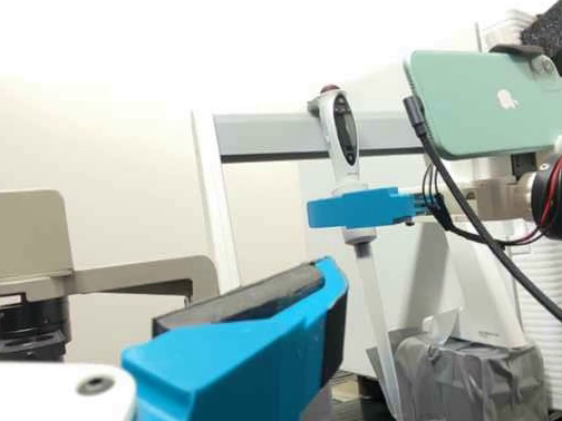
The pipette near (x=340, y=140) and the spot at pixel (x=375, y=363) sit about 0.295 meters from each other.
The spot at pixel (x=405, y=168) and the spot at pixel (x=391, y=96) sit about 0.106 meters from each other.
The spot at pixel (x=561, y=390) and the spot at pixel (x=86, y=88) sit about 1.047 meters from each other.
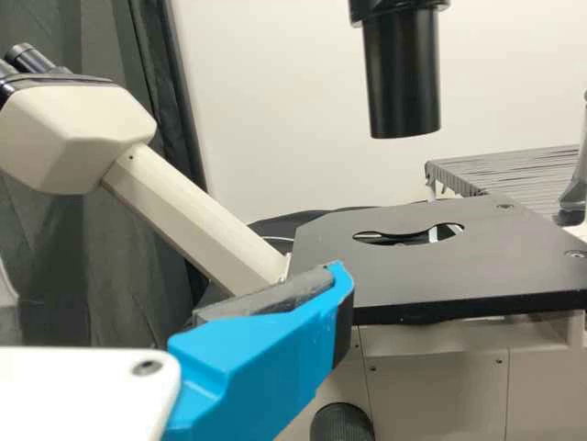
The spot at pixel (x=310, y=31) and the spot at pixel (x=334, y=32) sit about 0.061 meters from each other.
